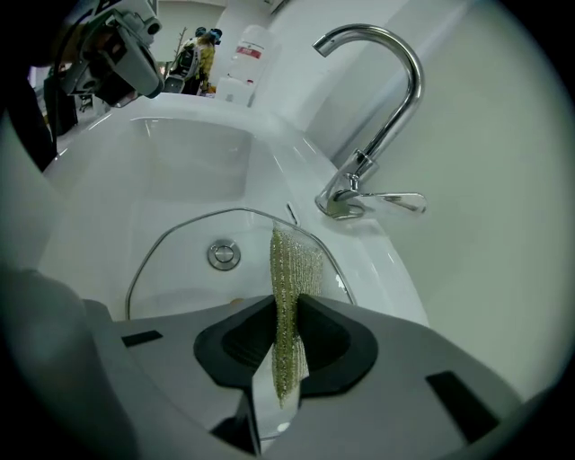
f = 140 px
**Along the viewing direction, how far away is pixel x=252, y=256?**
0.270 m

**Is it pixel x=228, y=296 or pixel x=378, y=128 that's closer to the camera?**
Pixel x=228, y=296

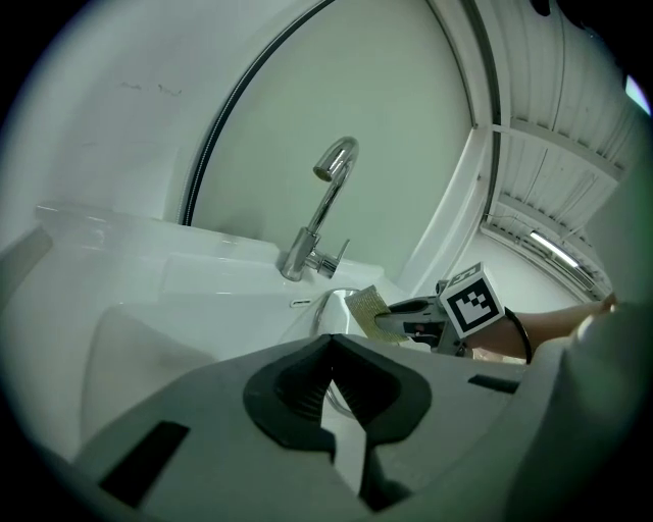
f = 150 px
**Along the viewing direction, how far away is pixel x=197, y=199?**
0.296 m

**Is it pixel x=314, y=139 or pixel x=213, y=350 that's closer to the camera?**
Pixel x=213, y=350

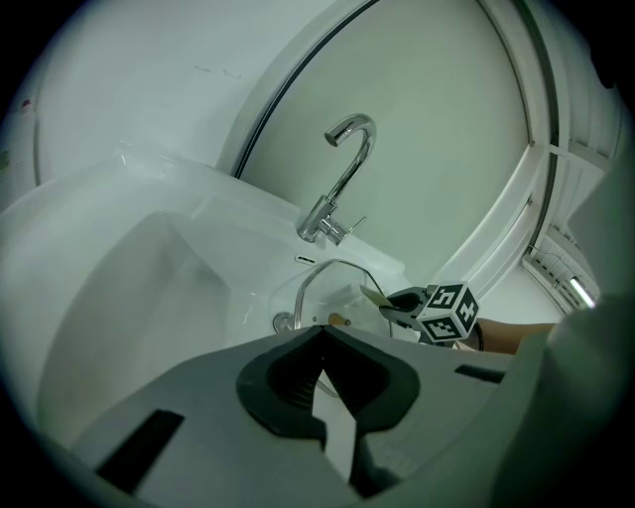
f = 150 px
**Along the viewing direction, how far away is pixel x=401, y=257?**
0.840 m

**Is it pixel x=428, y=142 or pixel x=354, y=166 that's closer to the camera?**
Pixel x=354, y=166

